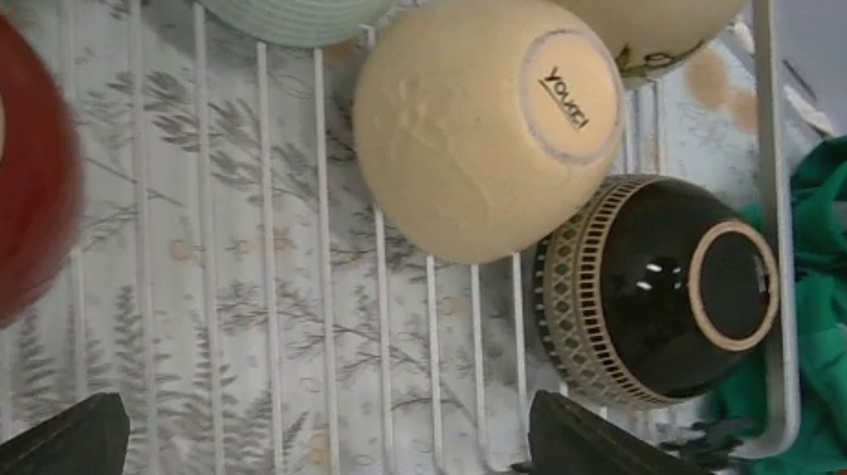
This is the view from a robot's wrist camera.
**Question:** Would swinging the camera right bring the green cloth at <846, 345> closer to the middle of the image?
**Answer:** yes

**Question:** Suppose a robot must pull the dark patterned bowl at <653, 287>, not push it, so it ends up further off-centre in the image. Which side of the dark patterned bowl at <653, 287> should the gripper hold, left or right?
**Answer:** right

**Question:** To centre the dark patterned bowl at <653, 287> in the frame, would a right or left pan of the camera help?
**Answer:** right

